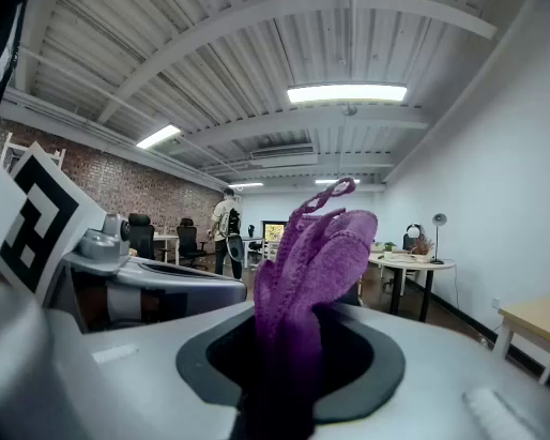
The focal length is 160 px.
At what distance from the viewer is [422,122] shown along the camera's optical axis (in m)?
1.622

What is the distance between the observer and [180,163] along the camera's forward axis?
12.049 feet

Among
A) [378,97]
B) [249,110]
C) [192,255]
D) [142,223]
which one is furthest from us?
[192,255]

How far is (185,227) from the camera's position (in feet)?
11.900

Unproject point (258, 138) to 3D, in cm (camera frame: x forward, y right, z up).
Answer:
(331.6, -38.2, 176.6)

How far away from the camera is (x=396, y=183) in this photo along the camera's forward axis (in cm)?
335.2

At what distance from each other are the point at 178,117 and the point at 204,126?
553 millimetres

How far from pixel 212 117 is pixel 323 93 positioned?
7.082 feet

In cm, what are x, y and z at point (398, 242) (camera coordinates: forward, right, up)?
(316.3, 290.0, -53.3)

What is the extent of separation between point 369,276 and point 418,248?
96.05 inches

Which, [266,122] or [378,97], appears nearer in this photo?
[378,97]

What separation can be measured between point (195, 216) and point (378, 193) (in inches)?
230.27

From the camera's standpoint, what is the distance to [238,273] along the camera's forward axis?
2.769 m

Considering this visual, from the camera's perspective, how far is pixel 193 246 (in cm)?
369.6

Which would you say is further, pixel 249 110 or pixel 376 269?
pixel 376 269

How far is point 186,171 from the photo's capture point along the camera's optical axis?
426.2 cm

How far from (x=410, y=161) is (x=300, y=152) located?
7.640 feet

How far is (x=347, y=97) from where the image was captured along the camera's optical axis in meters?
1.314

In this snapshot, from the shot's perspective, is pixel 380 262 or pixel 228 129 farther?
pixel 228 129

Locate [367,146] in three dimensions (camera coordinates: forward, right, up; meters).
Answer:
(3.158, 2.086, 1.711)

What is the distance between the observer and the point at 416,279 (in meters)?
2.231

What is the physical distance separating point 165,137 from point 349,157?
3.828m

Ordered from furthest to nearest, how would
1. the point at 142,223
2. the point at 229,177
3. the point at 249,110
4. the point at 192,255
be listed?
1. the point at 229,177
2. the point at 192,255
3. the point at 249,110
4. the point at 142,223
